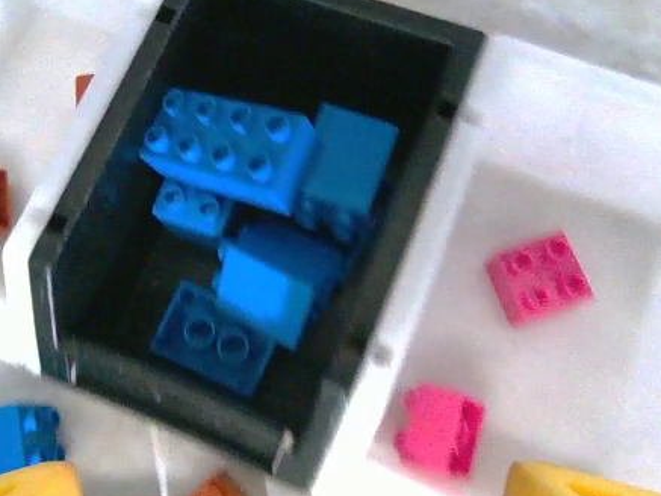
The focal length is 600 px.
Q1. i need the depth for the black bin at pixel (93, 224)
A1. 21.6 centimeters

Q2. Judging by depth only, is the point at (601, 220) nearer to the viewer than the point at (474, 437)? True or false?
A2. false

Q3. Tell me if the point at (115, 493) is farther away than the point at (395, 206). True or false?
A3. true

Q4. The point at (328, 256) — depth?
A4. 24.1 centimeters

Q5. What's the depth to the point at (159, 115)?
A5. 23.2 centimeters

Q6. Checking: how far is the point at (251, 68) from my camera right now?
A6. 26.7 centimeters

